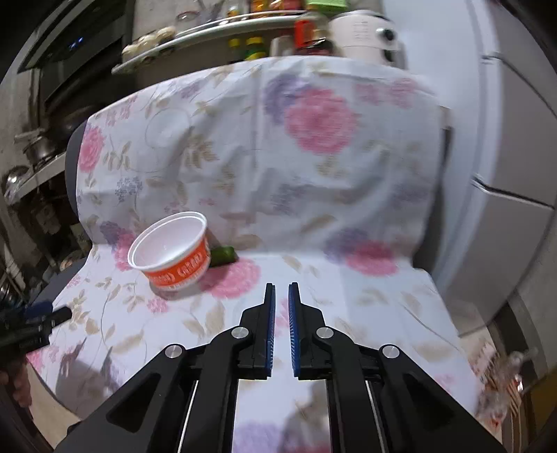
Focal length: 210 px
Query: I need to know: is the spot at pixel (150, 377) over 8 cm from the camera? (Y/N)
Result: N
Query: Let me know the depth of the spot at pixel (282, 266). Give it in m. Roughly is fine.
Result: 0.37 m
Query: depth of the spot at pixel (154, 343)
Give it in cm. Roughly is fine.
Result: 22 cm
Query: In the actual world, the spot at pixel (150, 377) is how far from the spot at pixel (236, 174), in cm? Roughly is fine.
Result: 31 cm
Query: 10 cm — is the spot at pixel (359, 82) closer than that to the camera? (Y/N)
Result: N
